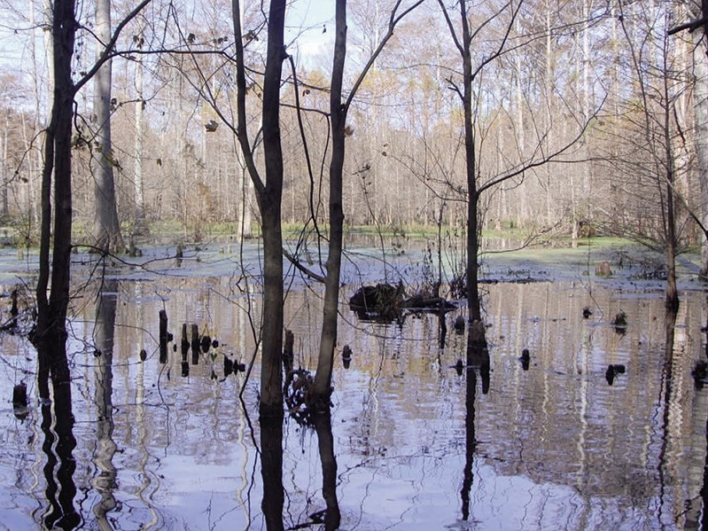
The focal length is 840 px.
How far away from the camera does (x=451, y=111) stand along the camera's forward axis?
35172 millimetres

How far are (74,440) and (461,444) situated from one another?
9.13ft

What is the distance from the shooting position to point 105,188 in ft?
70.1

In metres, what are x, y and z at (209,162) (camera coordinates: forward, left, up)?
(44.29, 7.60, 5.41)

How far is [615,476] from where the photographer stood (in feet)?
17.7

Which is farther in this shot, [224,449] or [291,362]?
[291,362]

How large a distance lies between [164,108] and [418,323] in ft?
88.3

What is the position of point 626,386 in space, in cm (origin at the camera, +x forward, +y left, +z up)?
(823, -265, -117)

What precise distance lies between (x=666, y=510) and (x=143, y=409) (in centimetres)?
415

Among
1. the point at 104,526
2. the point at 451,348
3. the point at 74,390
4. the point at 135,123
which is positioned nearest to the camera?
the point at 104,526

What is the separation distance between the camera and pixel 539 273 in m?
20.9

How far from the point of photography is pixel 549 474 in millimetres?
5460

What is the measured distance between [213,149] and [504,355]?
35.3 m

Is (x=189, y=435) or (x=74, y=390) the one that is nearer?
(x=189, y=435)

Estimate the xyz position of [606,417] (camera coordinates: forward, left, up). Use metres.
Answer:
(6.94, -2.07, -1.25)

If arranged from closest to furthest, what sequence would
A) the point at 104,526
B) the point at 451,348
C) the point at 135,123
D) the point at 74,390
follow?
1. the point at 104,526
2. the point at 74,390
3. the point at 451,348
4. the point at 135,123

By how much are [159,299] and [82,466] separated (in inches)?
390

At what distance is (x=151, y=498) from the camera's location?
4.86 metres

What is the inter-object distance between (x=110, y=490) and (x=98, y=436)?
1.27 meters

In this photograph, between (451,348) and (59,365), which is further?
(451,348)

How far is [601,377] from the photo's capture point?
861 centimetres

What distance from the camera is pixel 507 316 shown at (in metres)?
13.6

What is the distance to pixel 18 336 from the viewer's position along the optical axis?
10781mm
